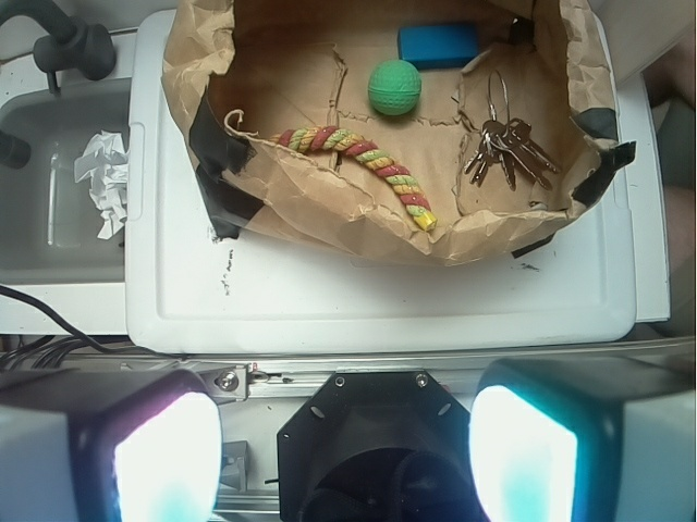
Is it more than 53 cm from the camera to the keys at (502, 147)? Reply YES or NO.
NO.
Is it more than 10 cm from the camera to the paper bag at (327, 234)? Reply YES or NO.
YES.
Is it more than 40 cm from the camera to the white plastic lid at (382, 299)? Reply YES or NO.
NO.
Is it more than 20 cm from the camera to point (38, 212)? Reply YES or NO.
YES.
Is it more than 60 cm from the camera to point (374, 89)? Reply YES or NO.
NO.
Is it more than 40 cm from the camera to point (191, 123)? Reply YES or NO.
NO.
